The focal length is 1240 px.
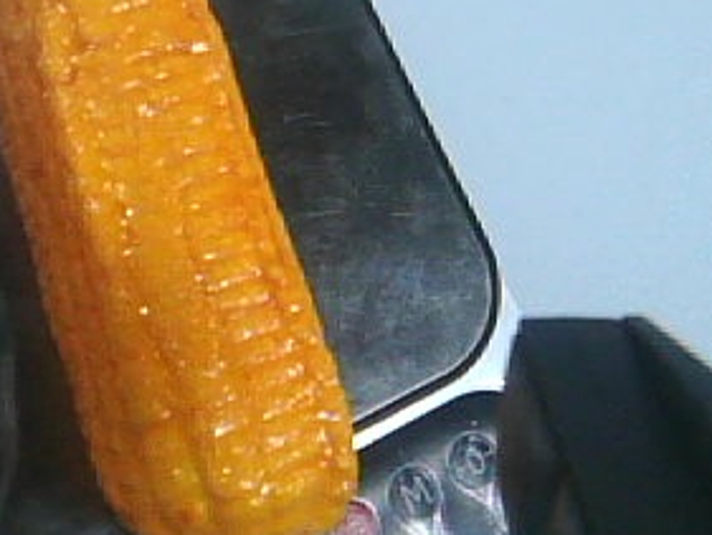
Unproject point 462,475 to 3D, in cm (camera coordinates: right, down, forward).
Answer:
(2.1, 4.0, 25.6)

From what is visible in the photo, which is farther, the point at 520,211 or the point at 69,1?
the point at 520,211

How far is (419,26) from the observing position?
294 mm

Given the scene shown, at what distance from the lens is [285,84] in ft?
0.787

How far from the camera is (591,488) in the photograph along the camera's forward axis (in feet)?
0.308

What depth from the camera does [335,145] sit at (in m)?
0.242

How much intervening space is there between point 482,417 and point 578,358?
0.155m

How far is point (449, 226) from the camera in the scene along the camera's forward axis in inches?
9.76

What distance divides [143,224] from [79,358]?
0.075ft

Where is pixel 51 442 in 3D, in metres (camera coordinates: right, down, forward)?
(-0.053, 0.030, 0.218)

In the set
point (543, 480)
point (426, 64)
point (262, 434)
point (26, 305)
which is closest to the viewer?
point (543, 480)

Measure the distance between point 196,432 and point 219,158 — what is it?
0.042 meters

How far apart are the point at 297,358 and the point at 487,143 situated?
0.388 ft

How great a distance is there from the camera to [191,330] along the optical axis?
18.7 centimetres

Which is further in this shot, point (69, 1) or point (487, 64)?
point (487, 64)

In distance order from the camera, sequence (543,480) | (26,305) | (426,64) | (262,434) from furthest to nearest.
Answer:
(426,64) > (26,305) > (262,434) > (543,480)

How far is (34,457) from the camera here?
21.7 centimetres

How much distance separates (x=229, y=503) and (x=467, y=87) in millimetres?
141

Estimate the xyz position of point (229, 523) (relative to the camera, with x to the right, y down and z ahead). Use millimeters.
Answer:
(-19, 37, 187)

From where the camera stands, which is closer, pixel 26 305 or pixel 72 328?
pixel 72 328

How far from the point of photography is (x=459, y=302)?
9.71 inches

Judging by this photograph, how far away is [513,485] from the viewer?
112 mm

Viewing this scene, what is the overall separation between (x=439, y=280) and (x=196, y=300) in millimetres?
70
